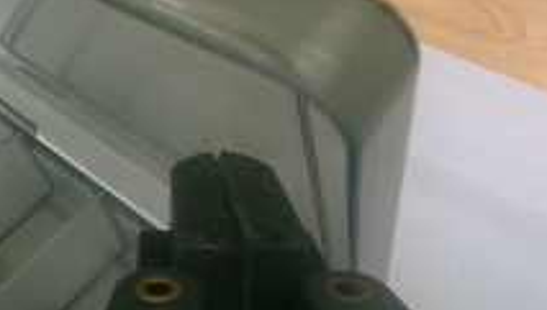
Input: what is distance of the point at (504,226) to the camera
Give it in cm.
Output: 23.4 centimetres
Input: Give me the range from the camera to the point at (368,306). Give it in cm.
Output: 7.1 centimetres
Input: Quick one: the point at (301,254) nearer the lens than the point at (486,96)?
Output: yes
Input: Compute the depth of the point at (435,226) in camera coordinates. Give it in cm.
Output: 23.4 centimetres
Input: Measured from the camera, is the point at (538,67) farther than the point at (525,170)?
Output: yes
